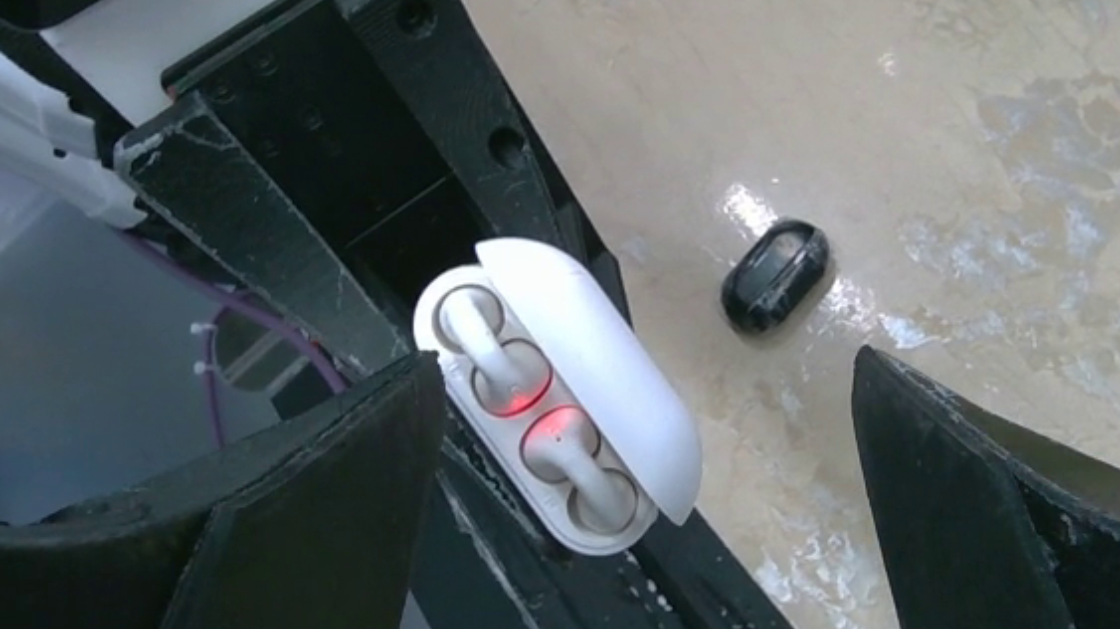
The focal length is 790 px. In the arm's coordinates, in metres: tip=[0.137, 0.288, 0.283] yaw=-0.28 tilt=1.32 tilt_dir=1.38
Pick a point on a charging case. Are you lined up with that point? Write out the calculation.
Charging case: pixel (554, 309)
Where the gripper would land if it went straight down: (645, 367)
Error right in the picture ≈ -0.013 m
Error up in the picture ≈ 0.008 m
Picture right, in the arm's axes = (cos(yaw), sin(yaw)) = (cos(-0.28), sin(-0.28)) = (0.961, -0.276)
Picture up, in the arm's axes = (-sin(yaw), cos(yaw)) = (0.276, 0.961)
Move = error right * picture right + error up * picture up = -0.013 * (0.961, -0.276) + 0.008 * (0.276, 0.961) = (-0.010, 0.011) m
Target = tip + move = (0.137, 0.288) + (-0.010, 0.011) = (0.127, 0.299) m
Distance to move = sqrt((-0.010)^2 + 0.011^2) = 0.015 m
Lined up (within 0.02 m)? 0.015 < 0.02, so yes
